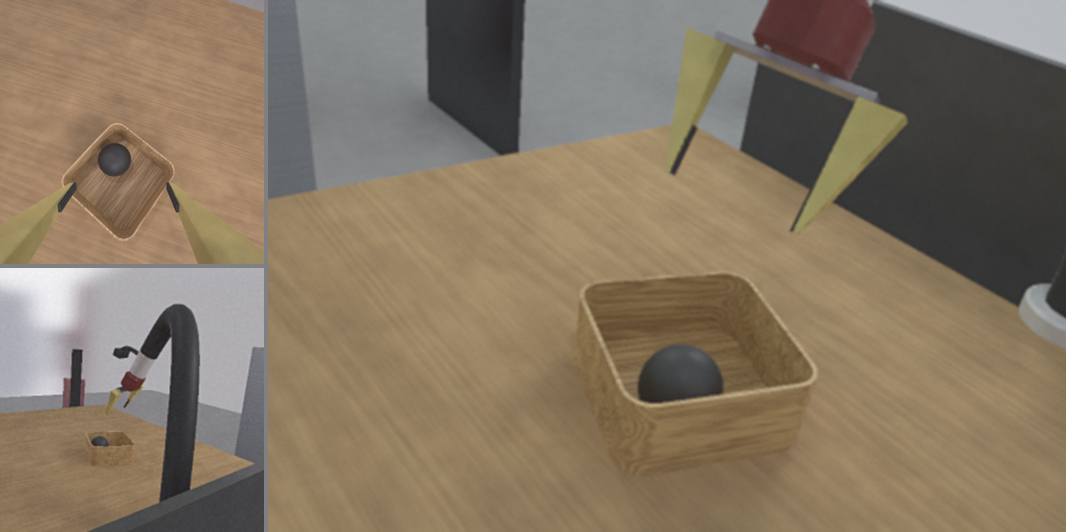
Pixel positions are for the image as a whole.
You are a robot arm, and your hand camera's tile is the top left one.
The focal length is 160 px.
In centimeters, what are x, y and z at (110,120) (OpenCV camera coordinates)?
(-4.7, -2.5, 35.0)

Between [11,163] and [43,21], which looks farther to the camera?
[43,21]

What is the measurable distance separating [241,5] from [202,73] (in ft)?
1.099

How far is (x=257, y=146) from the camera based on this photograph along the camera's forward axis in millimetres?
359

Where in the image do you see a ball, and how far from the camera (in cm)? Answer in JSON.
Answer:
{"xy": [114, 160], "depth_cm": 26.0}

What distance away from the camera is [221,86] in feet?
1.334

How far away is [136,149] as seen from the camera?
1.084 feet

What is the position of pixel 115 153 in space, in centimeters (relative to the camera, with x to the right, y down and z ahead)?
(-2.8, 3.6, 26.4)

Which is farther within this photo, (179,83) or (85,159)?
(179,83)

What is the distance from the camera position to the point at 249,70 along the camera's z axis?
0.432 meters

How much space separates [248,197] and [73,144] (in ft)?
1.211

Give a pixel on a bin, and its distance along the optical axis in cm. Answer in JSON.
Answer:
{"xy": [123, 192], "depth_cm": 30.1}

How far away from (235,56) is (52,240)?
1.987 feet

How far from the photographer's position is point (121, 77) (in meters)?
0.390

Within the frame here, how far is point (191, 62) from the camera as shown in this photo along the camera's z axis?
0.424 meters

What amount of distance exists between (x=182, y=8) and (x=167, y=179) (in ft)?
1.714

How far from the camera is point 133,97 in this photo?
1.229 feet

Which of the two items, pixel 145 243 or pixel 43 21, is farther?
pixel 43 21

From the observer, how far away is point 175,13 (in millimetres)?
484
